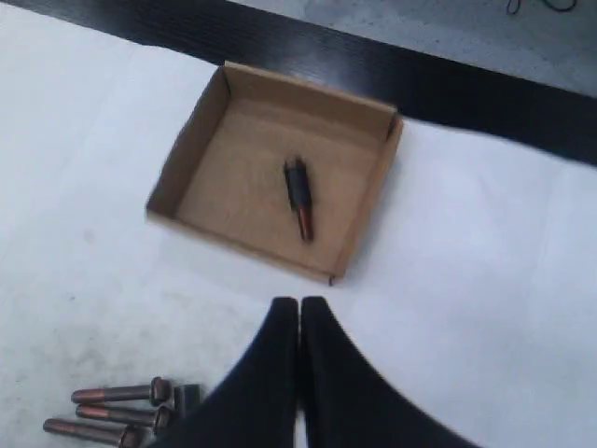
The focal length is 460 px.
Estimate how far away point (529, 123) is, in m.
0.390
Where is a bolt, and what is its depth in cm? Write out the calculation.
Position in the image: (159, 391)
Edges: (75, 391), (171, 391)
Apparent size = 171 − 75 = 96 px
True size ≈ 7.6 cm
Distance = focal length × true size ÷ apparent size = 460 × 7.6 ÷ 96 = 36.4 cm
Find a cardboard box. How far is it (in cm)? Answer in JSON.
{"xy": [256, 119], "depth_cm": 40.8}
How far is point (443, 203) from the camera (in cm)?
37.6
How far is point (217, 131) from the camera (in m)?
0.407
